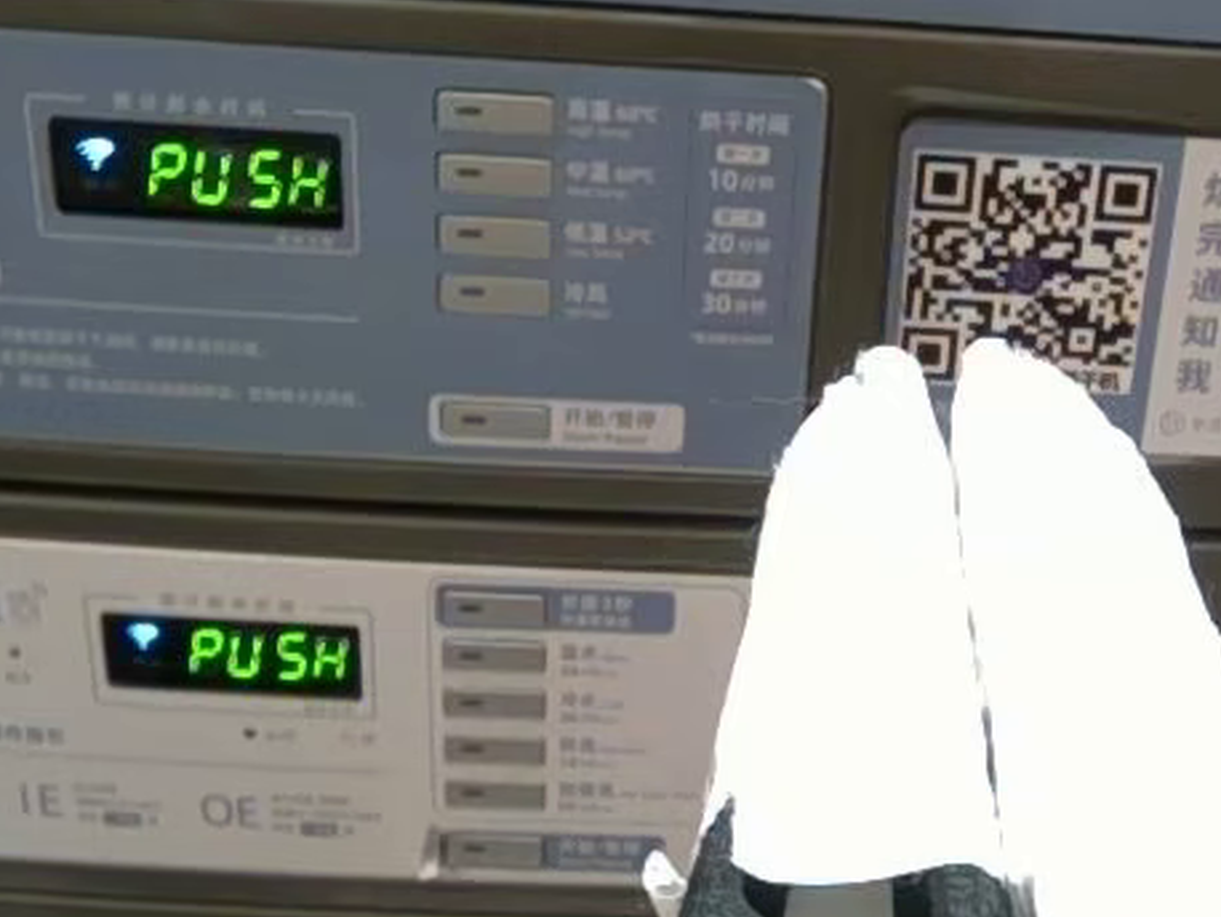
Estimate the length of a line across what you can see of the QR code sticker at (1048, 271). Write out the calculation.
True size ≈ 6.2 cm
Endpoints: (905, 256), (1146, 282)
Apparent size = √((1146 - 905)² + (282 - 256)²) = 242 px
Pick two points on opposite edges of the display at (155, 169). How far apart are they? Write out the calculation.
True size ≈ 6.9 cm
Endpoints: (52, 163), (342, 181)
Apparent size = √((342 - 52)² + (181 - 163)²) = 291 px
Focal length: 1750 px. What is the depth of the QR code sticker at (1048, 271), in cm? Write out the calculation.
Distance from the camera = focal length · true size / apparent size = 1750 · 6.2 / 242 = 44.8 cm
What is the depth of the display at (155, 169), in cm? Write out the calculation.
Distance from the camera = focal length · true size / apparent size = 1750 · 6.9 / 291 = 41.5 cm
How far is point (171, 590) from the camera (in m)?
0.467
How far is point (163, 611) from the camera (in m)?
0.470
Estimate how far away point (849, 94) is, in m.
0.417
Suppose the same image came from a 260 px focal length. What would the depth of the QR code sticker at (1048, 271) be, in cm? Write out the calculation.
Distance from the camera = focal length · true size / apparent size = 260 · 6.2 / 242 = 6.7 cm
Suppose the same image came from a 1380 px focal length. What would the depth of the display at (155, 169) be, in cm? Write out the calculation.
Distance from the camera = focal length · true size / apparent size = 1380 · 6.9 / 291 = 32.7 cm
